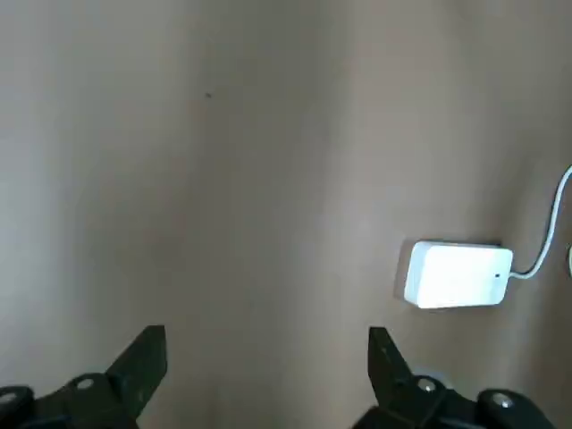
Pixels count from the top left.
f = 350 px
How far does the phone charger sit to either side of the jaws? Answer in cm. No need to be exact. 22 centimetres to the right
Looking at this photo, what's the depth of the phone charger? Answer in cm. No need to be exact. 47 centimetres
